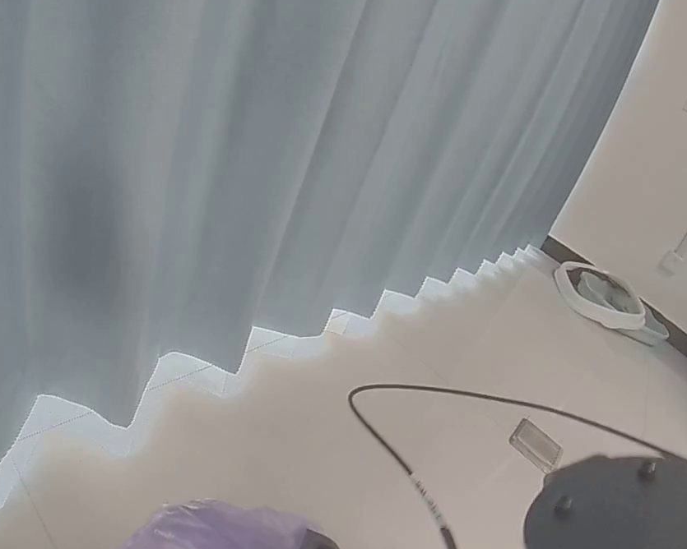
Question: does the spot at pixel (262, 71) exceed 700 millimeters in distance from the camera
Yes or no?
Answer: No

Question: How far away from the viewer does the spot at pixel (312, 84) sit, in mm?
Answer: 475

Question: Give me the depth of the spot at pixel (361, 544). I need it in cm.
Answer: 53.0

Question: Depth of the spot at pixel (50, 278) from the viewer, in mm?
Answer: 402

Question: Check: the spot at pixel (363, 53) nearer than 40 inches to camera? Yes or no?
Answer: Yes

